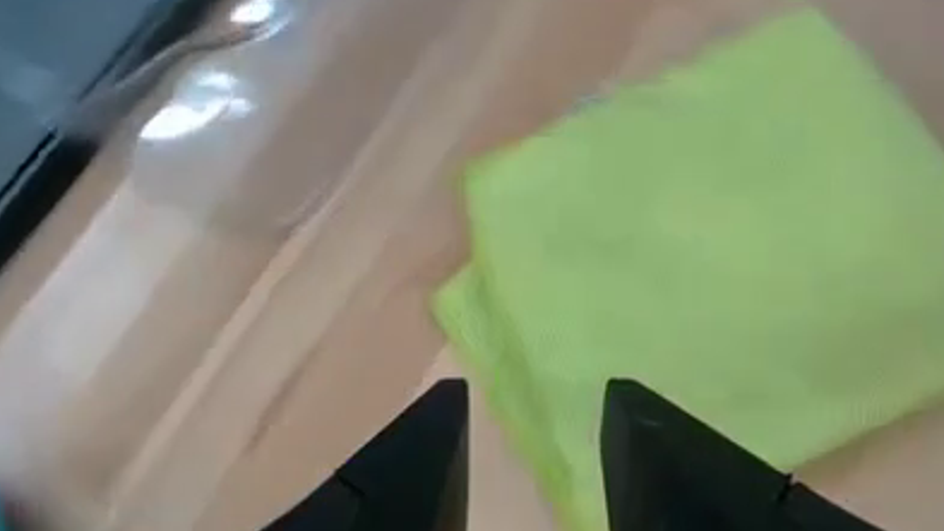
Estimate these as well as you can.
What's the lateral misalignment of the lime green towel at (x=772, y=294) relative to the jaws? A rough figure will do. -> 4in to the right
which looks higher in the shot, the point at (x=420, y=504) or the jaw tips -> the jaw tips
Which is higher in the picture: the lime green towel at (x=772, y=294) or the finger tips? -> the lime green towel at (x=772, y=294)
